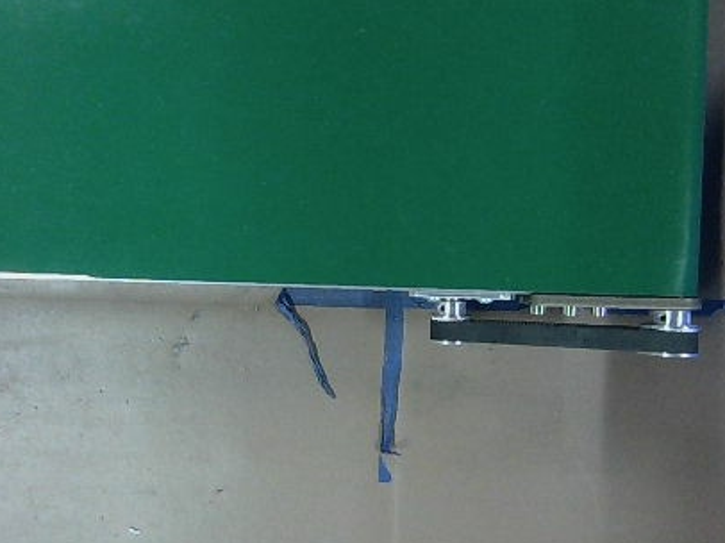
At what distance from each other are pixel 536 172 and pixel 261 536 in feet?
0.81

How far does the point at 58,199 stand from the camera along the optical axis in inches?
15.12

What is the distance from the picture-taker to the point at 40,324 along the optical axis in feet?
1.49

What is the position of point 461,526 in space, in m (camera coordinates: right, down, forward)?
(0.055, 0.143, 0.465)

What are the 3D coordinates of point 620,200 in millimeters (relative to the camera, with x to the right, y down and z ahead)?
(119, -32, 394)

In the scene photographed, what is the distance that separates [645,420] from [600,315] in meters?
0.10

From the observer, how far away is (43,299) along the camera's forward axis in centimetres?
45.5

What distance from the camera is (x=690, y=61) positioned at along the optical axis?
394 millimetres

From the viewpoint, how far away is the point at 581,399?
18.36 inches

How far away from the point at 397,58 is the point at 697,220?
0.521 ft

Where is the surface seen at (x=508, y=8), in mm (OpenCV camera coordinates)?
(67, -121, 390)

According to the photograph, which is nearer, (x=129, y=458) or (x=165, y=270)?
(x=165, y=270)

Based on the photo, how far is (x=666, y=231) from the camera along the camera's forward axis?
1.293 ft

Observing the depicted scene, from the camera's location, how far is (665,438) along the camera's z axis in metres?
0.47

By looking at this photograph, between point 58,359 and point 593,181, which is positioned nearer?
point 593,181

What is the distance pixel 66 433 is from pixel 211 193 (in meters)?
0.17

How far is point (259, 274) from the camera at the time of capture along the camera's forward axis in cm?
38.7

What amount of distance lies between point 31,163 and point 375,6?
177 mm

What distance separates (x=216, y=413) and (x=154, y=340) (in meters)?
0.05

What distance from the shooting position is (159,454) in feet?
1.50

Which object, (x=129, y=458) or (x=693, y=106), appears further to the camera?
(x=129, y=458)
